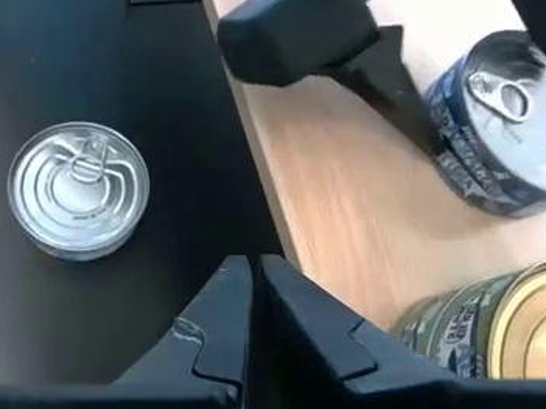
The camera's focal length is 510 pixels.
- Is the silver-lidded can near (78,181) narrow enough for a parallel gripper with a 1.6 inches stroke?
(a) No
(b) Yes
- (a)
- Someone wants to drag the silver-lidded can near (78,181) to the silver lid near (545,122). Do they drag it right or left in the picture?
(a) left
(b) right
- (b)
